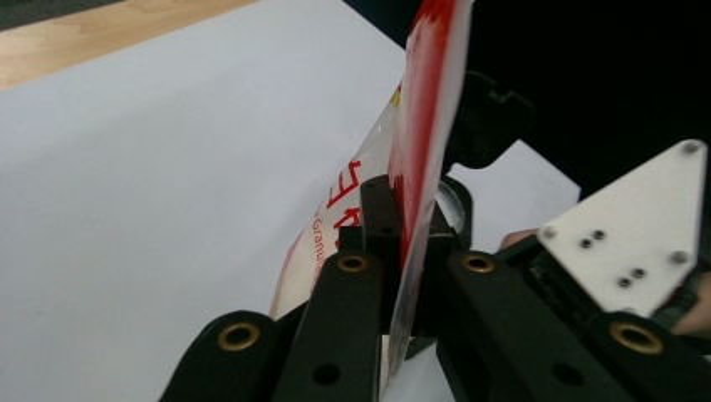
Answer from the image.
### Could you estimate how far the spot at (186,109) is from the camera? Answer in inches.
13.3 inches

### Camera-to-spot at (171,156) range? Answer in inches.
12.1 inches

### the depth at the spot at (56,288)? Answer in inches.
9.0 inches

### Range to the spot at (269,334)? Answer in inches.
2.4 inches

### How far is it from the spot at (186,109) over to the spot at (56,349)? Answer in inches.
8.4 inches

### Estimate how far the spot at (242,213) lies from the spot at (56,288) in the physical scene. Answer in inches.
5.1 inches

